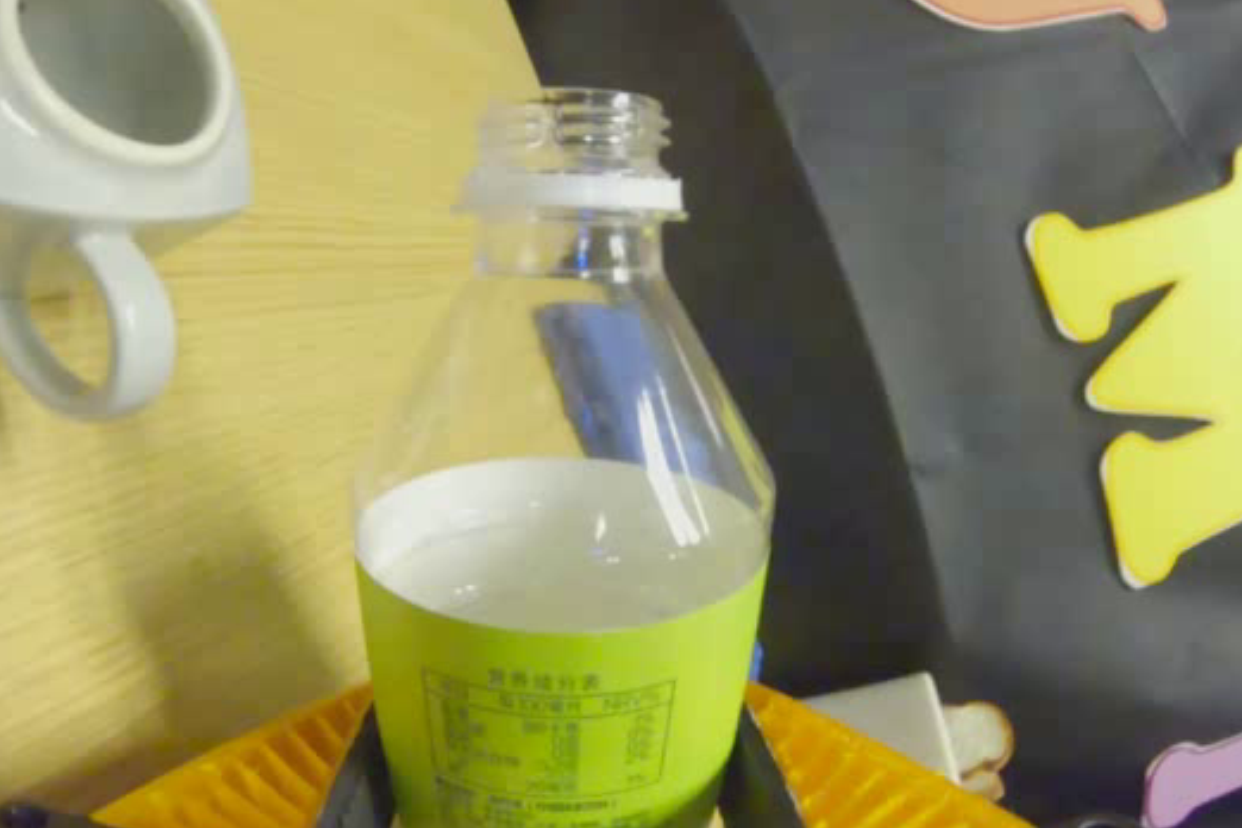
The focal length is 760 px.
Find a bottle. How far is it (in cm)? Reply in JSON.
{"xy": [557, 488], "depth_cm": 9.2}
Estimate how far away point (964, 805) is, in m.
0.08
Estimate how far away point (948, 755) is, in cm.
37.5
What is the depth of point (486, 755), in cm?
9.0
